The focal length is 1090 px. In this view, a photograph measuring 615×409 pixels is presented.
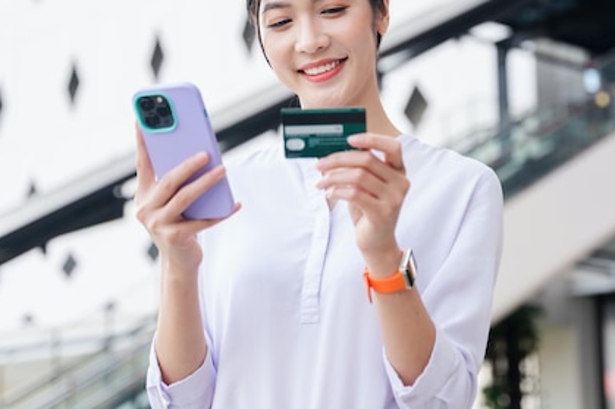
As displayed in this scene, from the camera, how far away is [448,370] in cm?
126

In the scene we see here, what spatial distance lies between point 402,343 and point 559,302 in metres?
13.5

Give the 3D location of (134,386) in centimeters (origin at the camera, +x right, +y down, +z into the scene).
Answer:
(-102, 107, 643)

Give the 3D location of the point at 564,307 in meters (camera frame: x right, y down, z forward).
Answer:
(3.35, 1.34, 14.25)

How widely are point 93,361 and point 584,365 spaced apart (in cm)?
910

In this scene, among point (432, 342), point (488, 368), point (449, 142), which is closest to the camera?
point (432, 342)

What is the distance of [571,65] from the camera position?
40.5 feet

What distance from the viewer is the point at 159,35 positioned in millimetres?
16560

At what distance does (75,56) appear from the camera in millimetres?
17738

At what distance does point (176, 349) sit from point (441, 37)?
6164 mm

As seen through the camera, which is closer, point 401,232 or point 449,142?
point 401,232

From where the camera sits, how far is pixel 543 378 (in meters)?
14.3

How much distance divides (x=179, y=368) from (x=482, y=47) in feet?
40.4

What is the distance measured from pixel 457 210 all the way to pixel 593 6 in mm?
12690

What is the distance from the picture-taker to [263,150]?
1580 mm

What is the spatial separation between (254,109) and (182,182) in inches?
138

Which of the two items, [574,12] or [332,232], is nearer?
[332,232]

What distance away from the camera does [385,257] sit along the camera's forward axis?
3.91 feet

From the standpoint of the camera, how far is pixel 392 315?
3.96 ft

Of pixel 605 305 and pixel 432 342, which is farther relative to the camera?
pixel 605 305

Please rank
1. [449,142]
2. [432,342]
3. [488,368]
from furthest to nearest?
[488,368]
[449,142]
[432,342]

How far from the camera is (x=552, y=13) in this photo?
43.6 ft

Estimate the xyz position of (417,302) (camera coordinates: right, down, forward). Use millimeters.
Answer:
(122, 109, 1211)
